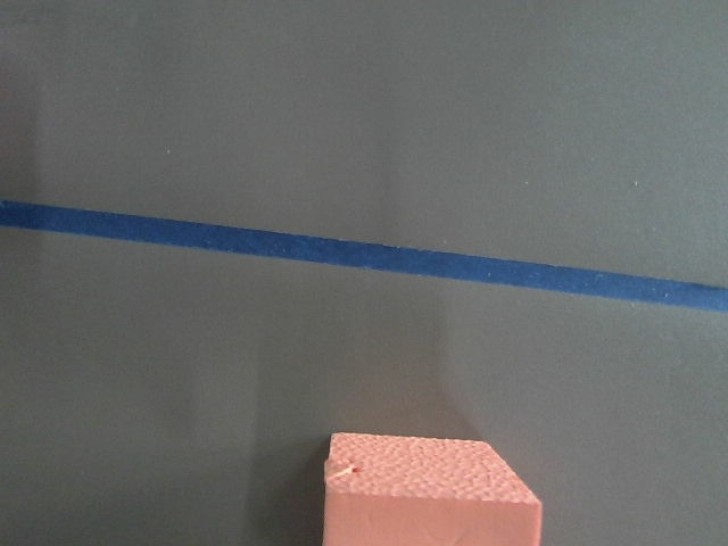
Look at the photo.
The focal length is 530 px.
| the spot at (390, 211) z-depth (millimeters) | 201 |
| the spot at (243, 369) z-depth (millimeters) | 197 |
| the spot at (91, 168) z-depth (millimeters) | 198 |
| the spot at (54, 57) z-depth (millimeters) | 200 |
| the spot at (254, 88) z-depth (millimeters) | 202 |
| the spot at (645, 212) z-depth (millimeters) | 204 |
